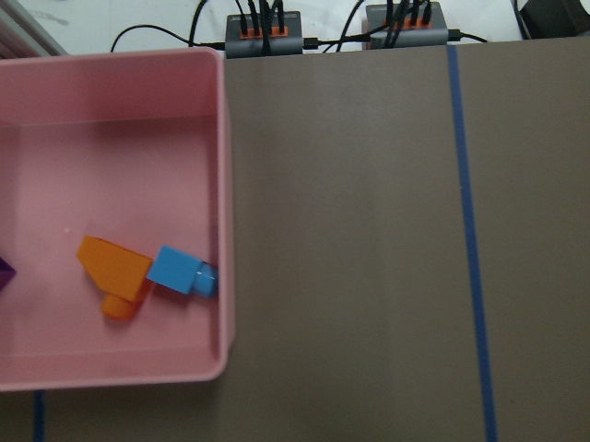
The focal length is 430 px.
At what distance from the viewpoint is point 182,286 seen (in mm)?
372

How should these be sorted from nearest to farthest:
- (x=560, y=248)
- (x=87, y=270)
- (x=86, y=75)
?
(x=86, y=75) < (x=87, y=270) < (x=560, y=248)

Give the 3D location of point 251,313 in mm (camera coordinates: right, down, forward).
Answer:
(-41, 86, 391)

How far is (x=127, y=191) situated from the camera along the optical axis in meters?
0.405

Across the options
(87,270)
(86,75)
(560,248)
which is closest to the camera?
(86,75)

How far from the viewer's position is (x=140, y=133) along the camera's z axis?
41.5 cm

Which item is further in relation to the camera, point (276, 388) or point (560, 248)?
point (560, 248)

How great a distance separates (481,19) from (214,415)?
753 millimetres

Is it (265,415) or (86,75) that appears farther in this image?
(265,415)

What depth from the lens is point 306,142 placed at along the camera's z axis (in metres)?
0.418

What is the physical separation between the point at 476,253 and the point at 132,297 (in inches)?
12.45

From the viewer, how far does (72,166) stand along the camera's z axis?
0.408 m

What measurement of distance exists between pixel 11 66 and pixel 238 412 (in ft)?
1.111

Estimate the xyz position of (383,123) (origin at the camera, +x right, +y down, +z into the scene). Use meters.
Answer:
(0.086, -0.095, 0.422)

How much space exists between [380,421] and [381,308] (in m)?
0.099

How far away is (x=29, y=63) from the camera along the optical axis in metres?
0.325

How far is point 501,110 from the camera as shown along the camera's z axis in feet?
1.401

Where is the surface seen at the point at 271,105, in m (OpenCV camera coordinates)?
(-0.024, -0.114, 0.423)

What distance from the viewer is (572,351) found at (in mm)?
392

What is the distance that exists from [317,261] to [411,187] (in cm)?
11.6

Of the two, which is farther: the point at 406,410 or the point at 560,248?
the point at 560,248

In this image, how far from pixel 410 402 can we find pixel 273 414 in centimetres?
12.3

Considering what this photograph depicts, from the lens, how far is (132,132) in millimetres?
415
